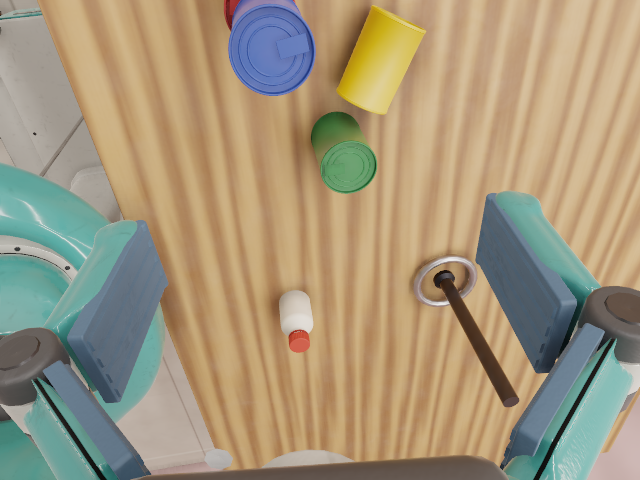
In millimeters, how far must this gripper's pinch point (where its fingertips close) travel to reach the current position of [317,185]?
520

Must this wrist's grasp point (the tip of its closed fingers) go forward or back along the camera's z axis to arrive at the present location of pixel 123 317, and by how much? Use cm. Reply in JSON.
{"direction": "back", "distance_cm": 2.5}

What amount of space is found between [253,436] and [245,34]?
86.3 centimetres

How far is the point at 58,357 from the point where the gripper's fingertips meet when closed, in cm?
7.3

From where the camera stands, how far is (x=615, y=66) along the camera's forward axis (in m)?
0.606

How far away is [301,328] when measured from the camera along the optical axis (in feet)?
2.301

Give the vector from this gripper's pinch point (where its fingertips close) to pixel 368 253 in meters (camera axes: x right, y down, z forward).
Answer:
(0.079, 0.022, 0.597)

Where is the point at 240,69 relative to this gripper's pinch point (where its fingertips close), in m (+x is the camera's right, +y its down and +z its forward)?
(-0.062, -0.135, 0.224)

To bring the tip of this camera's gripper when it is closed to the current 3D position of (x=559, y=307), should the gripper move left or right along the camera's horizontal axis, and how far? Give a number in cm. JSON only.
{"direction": "right", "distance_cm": 5.0}

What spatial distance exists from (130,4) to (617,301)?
1.813 ft

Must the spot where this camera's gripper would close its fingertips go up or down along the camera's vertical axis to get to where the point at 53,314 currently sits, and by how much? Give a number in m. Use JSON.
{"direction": "down", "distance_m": 0.017}

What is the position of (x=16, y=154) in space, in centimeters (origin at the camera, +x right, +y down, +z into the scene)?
(-83.0, -23.4, 124.2)

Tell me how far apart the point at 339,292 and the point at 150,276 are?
0.654 metres

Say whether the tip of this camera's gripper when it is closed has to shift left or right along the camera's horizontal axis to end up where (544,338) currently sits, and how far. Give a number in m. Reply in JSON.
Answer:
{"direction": "right", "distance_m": 0.051}

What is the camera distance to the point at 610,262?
2.681 ft

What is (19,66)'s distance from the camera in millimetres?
1063

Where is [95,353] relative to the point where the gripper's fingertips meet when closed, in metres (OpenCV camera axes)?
(-0.049, 0.025, -0.037)

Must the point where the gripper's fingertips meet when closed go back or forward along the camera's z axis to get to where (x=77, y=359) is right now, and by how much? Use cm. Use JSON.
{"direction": "back", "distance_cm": 3.2}

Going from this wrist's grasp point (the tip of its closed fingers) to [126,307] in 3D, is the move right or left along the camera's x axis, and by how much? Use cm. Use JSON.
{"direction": "left", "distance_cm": 4.8}

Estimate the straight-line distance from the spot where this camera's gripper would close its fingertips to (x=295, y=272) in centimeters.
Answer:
60.4
